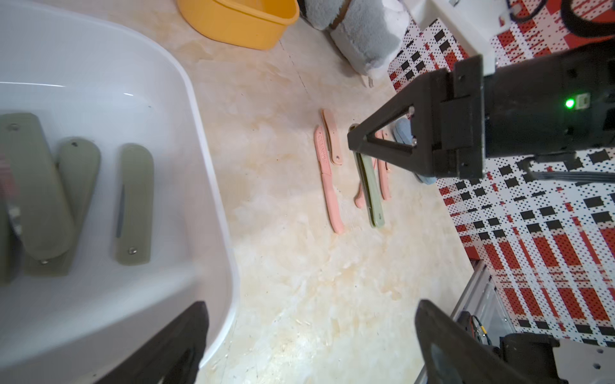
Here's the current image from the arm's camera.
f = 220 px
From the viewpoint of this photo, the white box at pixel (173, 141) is 8.8 inches away.
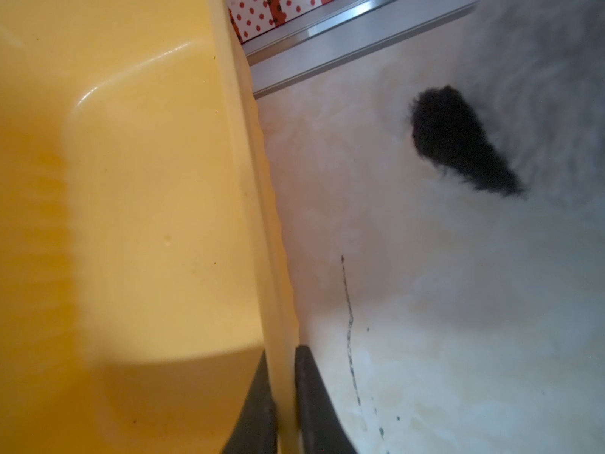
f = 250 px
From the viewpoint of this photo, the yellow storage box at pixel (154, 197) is 6.0 inches away.
